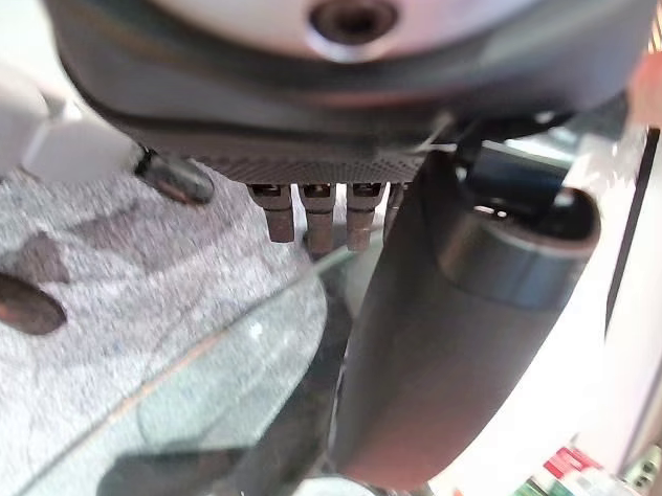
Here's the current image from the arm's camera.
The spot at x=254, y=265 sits 64.0 cm from the camera.
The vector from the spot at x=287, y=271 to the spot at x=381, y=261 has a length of 60.7 cm.
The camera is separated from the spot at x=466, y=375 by 6.2 cm.
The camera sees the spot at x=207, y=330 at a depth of 63.2 cm.
